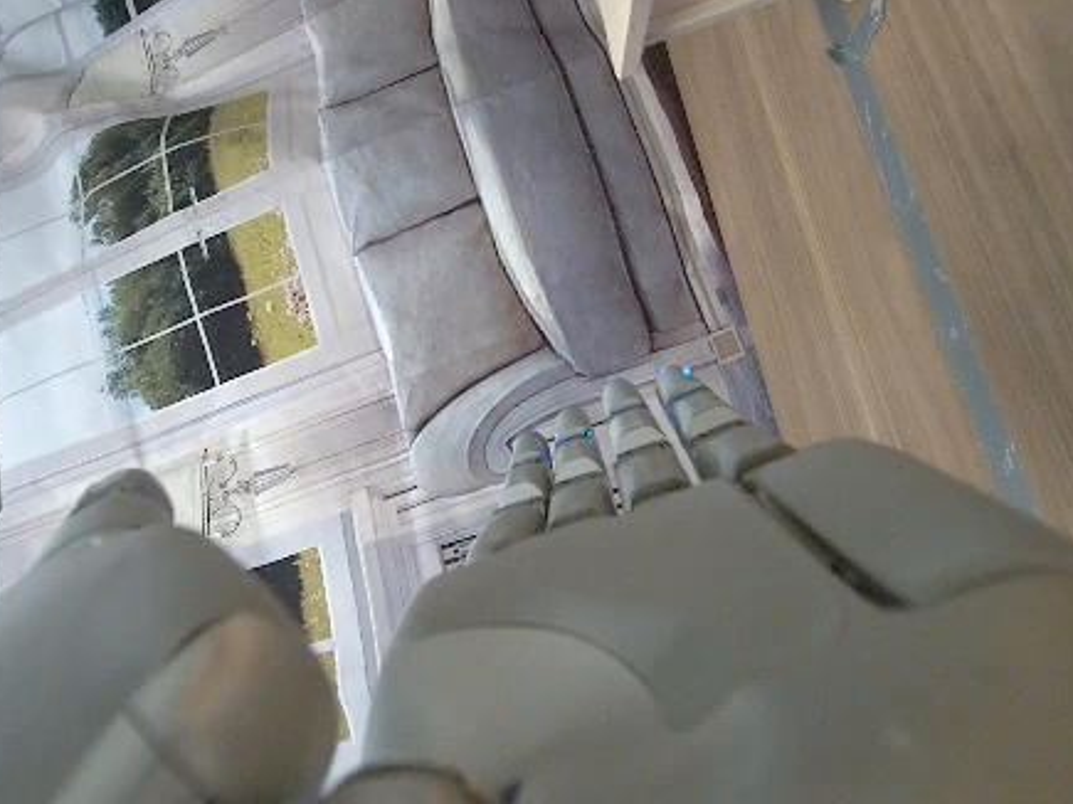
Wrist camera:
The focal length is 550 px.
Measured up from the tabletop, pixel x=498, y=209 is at 204 mm.
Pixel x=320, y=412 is 438 mm above the tabletop.
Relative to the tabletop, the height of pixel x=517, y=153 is 173 mm.
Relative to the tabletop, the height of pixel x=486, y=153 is 204 mm.
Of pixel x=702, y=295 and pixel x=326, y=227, pixel x=702, y=295 is lower.
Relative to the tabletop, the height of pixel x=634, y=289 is 93 mm.
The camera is 153 mm above the tabletop.
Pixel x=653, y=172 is 46 mm above the tabletop.
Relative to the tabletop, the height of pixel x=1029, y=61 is 0 mm.
